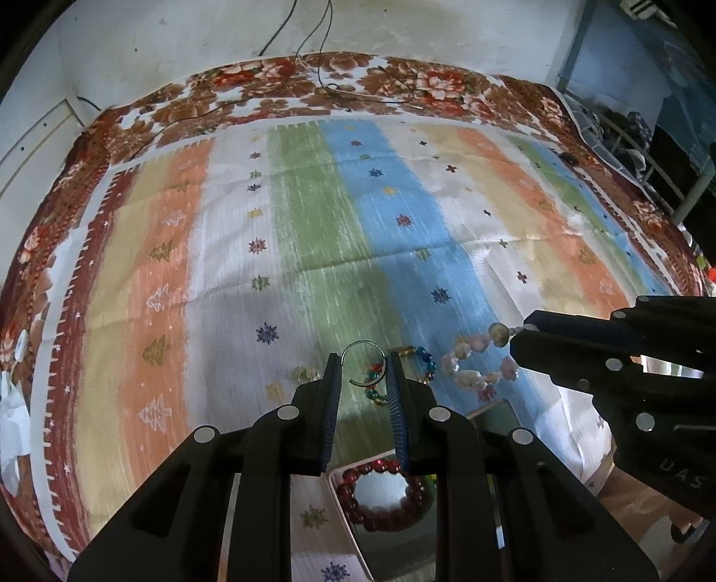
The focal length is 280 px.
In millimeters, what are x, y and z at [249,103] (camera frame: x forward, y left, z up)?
(543, 296, 499)

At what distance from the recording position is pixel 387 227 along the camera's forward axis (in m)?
0.35

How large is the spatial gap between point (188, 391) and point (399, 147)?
20.18 inches

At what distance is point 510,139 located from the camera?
60.7cm

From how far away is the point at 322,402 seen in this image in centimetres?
8.6

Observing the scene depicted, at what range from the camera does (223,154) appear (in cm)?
41.3

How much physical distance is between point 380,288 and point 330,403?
0.22 m

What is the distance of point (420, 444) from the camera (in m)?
0.07

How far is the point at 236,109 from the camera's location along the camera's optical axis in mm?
528

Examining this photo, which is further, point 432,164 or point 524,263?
point 432,164

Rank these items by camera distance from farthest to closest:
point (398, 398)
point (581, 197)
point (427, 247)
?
1. point (581, 197)
2. point (427, 247)
3. point (398, 398)

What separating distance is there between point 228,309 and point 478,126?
76.4 cm

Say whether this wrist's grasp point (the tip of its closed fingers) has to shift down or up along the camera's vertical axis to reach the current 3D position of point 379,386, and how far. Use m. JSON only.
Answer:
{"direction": "down", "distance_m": 0.048}

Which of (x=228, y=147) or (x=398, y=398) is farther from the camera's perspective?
(x=228, y=147)

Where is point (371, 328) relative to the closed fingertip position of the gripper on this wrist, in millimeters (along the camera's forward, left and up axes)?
(142, -9, 2)

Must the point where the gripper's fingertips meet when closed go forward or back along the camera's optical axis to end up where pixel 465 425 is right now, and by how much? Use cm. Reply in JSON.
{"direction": "back", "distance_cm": 5.9}

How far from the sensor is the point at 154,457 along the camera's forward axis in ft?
0.54

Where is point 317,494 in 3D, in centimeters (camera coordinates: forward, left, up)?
(18.1, 3.7, -16.3)

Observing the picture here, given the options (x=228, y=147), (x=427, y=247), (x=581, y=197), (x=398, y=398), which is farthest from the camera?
(x=581, y=197)

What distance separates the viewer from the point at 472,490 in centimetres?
4.8

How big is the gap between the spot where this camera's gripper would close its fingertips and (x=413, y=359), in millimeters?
141

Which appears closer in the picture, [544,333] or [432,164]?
[544,333]

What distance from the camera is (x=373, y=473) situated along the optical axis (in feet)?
0.62

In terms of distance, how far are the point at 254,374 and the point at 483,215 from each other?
0.38 metres

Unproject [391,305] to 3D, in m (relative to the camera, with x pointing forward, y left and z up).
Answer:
(0.288, -0.030, -0.010)

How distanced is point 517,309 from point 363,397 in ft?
0.70

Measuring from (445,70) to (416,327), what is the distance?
92.0cm
